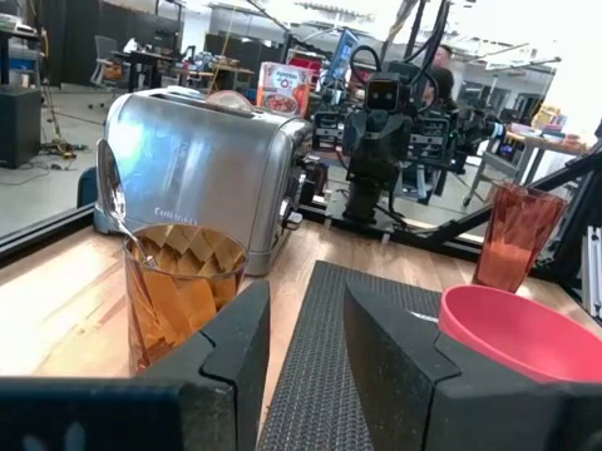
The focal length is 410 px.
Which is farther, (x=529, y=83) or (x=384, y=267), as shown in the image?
(x=529, y=83)

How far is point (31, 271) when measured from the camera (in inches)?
16.22

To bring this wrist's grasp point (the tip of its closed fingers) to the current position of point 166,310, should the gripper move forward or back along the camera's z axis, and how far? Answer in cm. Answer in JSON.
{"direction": "forward", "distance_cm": 15.1}

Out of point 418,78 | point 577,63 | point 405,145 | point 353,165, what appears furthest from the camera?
point 577,63

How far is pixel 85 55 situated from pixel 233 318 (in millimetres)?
6537

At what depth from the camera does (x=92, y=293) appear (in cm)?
40.1

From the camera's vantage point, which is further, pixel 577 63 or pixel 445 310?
pixel 577 63

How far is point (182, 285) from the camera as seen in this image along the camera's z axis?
0.25 m

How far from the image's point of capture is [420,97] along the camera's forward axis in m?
0.64

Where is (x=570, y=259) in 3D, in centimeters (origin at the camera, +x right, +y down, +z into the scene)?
(46.0, 5.9, 72.2)

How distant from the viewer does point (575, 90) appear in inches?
176.11

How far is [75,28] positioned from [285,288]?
6.24 metres

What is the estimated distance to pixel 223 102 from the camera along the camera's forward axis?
548mm

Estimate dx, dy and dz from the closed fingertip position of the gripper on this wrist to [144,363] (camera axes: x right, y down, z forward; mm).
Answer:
(-117, 81, 177)

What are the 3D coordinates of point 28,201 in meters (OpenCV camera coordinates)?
(-1.888, -0.170, 2.677)

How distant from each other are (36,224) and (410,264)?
0.54 meters

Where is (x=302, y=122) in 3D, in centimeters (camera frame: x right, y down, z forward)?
(0.2, -15.3, 60.5)

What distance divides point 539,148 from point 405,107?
156.04 inches

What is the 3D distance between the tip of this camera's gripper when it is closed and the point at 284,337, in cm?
31.4

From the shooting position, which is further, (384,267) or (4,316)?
(384,267)

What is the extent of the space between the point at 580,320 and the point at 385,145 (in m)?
0.39

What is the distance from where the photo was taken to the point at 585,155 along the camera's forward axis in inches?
26.37

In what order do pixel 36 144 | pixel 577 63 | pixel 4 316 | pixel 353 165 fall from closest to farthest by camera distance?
1. pixel 4 316
2. pixel 353 165
3. pixel 36 144
4. pixel 577 63

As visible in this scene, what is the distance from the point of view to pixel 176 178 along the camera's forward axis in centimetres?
49.0

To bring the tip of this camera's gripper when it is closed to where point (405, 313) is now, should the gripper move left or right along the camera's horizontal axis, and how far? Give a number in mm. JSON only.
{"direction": "right", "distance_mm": 19}

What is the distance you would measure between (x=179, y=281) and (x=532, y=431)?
0.762ft

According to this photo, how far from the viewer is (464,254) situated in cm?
74.9
